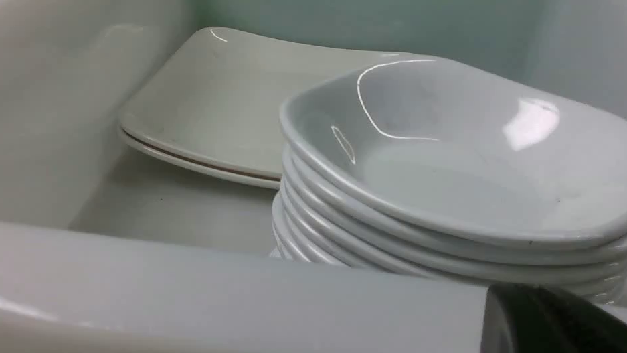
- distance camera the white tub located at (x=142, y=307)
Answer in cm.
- roughly 13.4 cm
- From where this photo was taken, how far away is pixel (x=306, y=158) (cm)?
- roughly 20.0 cm
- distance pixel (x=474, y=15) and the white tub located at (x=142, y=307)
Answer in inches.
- roughly 20.0 in
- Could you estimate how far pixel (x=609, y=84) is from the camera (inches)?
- roughly 16.9 in
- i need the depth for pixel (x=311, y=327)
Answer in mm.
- roughly 131 mm
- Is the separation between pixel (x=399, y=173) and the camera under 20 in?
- yes
